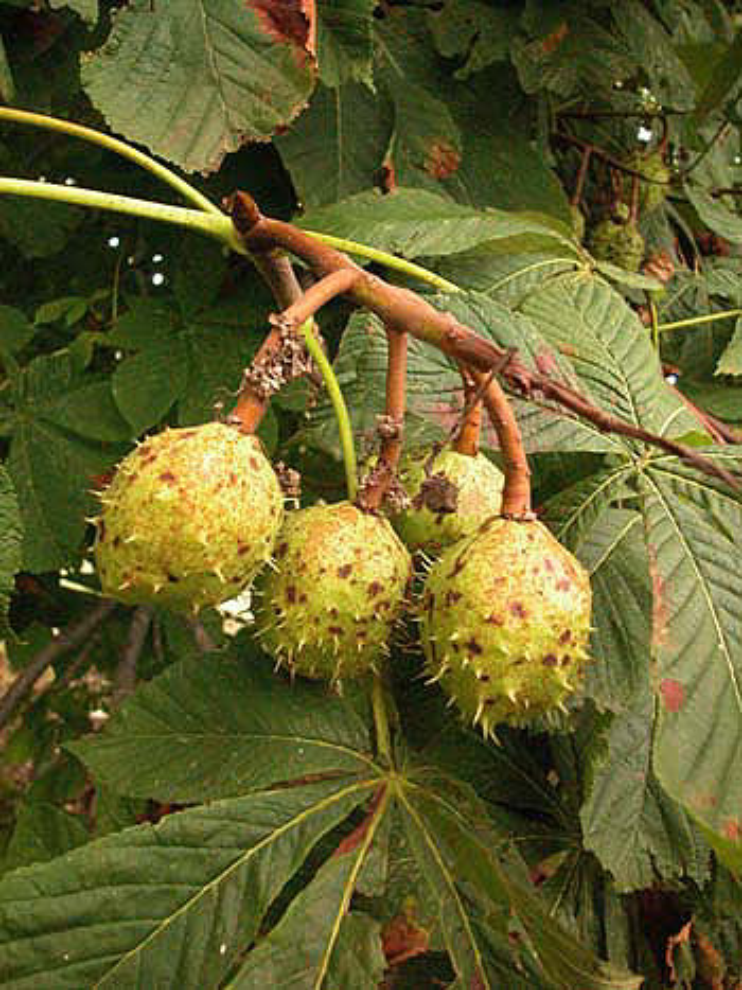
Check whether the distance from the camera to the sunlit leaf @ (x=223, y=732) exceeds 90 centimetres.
no

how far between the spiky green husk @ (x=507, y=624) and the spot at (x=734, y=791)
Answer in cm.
approx 6.8 centimetres

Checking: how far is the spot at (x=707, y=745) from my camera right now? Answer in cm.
Approximately 40.5 centimetres.

